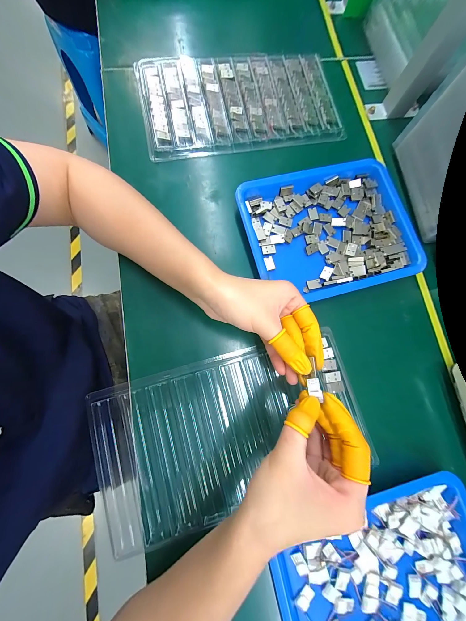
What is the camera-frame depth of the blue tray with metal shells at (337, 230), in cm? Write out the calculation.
Opposite edges: (250, 249), (404, 209)
Real size parallel to the image plane: about 20.9 cm
Apparent size = sqrt((404 - 250)^2 + (249 - 209)^2) = 159 px
Focal length: about 230 px
Distance from the camera = focal length * real size / apparent size = 230 * 20.9 / 159 = 30.2 cm
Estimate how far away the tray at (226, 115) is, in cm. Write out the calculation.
Opposite edges: (142, 113), (330, 90)
Real size parallel to the image plane: about 28.1 cm
Apparent size = sqrt((330 - 142)^2 + (113 - 90)^2) = 189 px
Distance from the camera = focal length * real size / apparent size = 230 * 28.1 / 189 = 34.2 cm
